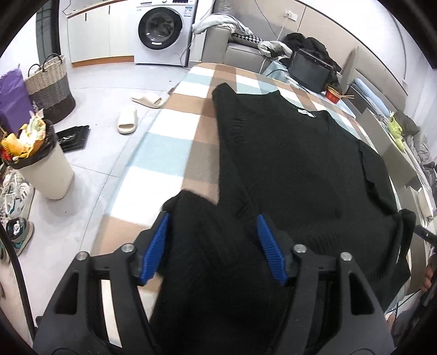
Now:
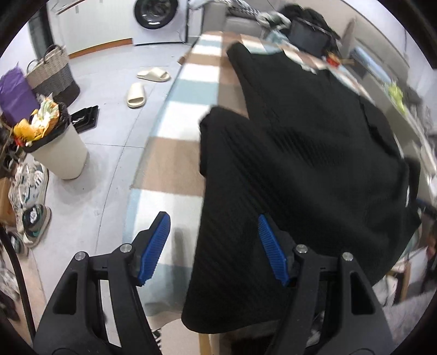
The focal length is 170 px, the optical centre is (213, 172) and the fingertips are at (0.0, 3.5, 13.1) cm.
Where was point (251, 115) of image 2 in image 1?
[222, 190]
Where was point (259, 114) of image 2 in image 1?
[233, 184]
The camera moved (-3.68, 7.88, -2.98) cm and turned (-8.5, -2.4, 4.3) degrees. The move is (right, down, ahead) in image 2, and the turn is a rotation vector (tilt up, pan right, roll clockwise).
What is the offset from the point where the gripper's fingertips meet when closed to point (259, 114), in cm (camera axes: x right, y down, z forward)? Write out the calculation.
In image 1: (233, 184)
Lens distortion: too large to triangulate
Estimated depth ≈ 22.6 cm
Right of the camera ≈ 6.4 cm
Down from the camera ≈ -8.4 cm
From the fingertips = (right, down, depth) − fingertips = (6.4, -8.4, 22.6) − (0.0, 3.5, 13.1) = (6.4, -11.9, 9.5) cm
Between the fingers? no
